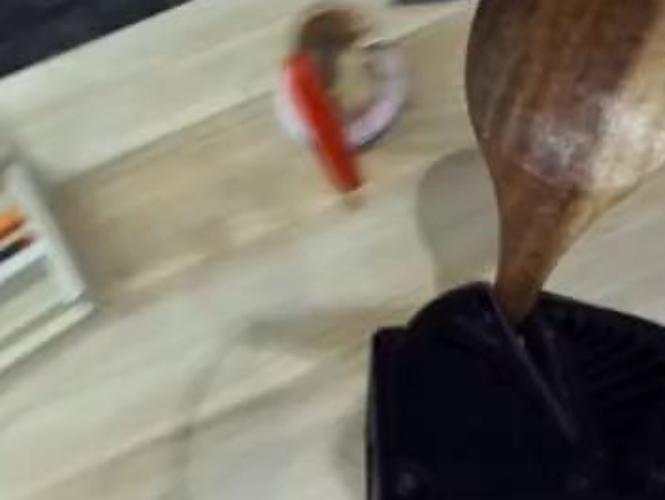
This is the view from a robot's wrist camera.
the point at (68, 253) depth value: 41.8 cm
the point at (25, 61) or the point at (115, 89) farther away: the point at (25, 61)
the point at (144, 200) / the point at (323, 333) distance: 15.0 cm
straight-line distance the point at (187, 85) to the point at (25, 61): 111.0 cm
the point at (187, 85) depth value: 47.8 cm
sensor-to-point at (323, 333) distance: 43.0 cm
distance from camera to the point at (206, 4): 49.1 cm
